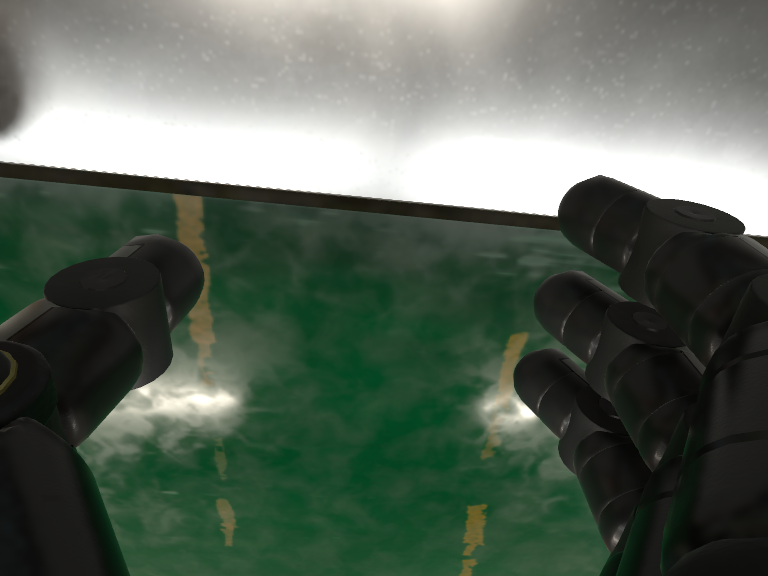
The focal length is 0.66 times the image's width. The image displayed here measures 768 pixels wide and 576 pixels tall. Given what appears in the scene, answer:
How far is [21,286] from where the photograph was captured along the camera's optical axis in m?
0.426

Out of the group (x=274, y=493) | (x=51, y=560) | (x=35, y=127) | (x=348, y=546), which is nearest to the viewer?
(x=51, y=560)

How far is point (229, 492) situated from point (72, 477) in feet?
1.747

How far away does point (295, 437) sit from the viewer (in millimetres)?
520

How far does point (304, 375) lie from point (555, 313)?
0.359 meters

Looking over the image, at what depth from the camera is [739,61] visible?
0.338 m

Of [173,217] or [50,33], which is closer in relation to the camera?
[50,33]

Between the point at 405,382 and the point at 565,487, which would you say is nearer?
the point at 405,382

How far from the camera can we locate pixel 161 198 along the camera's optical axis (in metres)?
0.389

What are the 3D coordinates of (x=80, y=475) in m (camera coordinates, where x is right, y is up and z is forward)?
(-0.050, -0.031, 0.084)

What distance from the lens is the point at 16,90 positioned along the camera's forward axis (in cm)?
34.1

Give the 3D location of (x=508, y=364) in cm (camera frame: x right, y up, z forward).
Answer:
(11.6, -7.1, 47.6)

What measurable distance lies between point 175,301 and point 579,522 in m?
0.604

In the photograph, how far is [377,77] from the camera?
1.115 ft

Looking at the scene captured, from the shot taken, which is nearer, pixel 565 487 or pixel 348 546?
pixel 565 487

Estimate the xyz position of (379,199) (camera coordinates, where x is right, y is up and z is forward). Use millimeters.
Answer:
(-3, 66, 384)

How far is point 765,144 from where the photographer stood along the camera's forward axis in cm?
36.6

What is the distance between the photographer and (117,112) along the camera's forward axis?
349 mm

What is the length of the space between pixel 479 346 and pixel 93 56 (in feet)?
1.202

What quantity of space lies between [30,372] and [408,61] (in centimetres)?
30.3

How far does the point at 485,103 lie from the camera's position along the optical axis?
349 mm

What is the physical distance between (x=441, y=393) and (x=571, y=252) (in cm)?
18.0

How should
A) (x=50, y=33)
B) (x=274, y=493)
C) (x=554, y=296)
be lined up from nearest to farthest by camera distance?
(x=554, y=296) → (x=50, y=33) → (x=274, y=493)
